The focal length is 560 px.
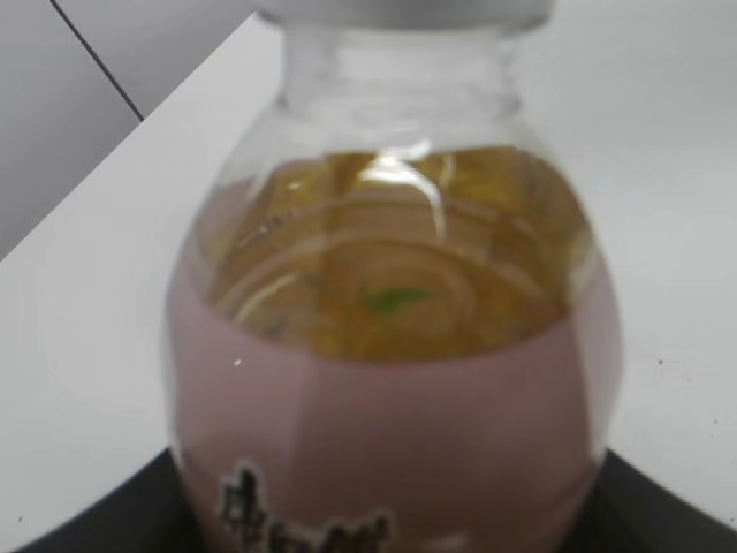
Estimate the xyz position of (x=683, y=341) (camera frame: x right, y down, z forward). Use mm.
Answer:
(122, 33, 222)

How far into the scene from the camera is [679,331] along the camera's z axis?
0.738 feet

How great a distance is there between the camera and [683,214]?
258 mm

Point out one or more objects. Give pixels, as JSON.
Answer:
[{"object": "bottle", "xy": [392, 345]}]

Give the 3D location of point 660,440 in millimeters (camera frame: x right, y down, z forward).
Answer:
(103, 65, 202)

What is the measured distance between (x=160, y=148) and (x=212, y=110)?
50mm

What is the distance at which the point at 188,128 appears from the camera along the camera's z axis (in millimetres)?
441

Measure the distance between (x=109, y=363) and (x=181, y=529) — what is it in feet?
0.848

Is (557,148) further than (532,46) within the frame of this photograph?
No

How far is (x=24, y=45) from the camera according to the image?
457 millimetres

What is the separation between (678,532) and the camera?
0.226 feet

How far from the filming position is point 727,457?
7.56 inches

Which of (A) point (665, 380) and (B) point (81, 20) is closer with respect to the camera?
(A) point (665, 380)

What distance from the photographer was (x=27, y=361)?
0.327 meters

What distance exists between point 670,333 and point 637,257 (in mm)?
40

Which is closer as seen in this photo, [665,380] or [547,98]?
[665,380]

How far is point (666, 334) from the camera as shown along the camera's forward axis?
0.741ft

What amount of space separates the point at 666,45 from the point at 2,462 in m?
0.424
